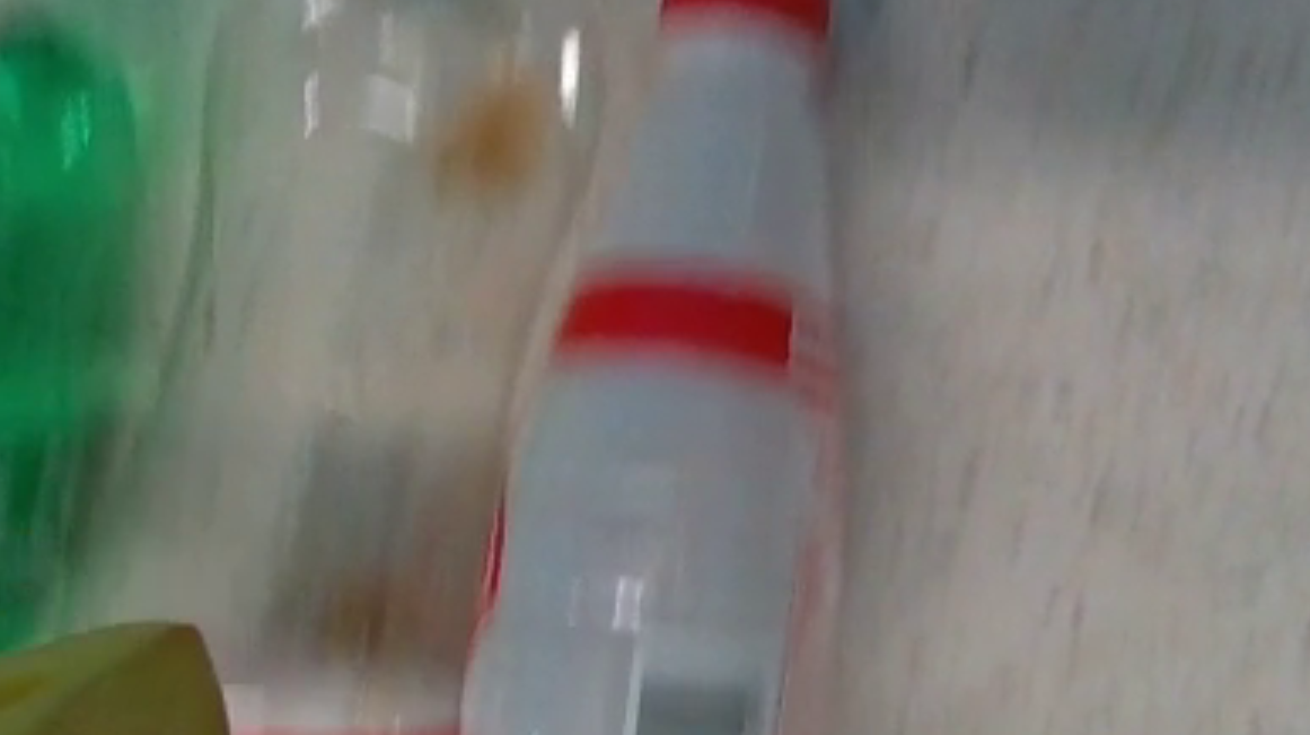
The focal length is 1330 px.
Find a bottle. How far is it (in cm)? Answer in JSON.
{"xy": [655, 655], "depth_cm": 18.1}
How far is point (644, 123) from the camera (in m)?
0.23
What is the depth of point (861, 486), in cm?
23.5
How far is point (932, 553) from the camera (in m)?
0.23
